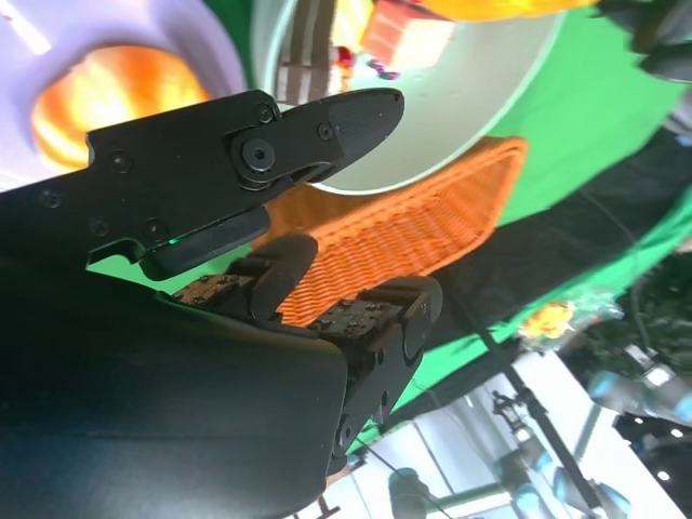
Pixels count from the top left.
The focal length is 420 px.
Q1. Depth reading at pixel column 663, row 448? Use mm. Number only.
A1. 4637

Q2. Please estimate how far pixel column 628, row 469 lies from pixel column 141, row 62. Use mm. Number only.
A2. 2041

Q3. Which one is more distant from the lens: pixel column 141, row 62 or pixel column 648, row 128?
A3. pixel column 648, row 128

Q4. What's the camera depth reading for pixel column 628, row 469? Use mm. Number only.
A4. 1607

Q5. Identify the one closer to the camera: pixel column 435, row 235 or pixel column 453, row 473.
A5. pixel column 435, row 235

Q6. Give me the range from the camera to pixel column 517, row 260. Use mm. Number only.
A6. 982

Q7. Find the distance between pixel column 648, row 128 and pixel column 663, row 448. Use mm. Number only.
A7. 5464

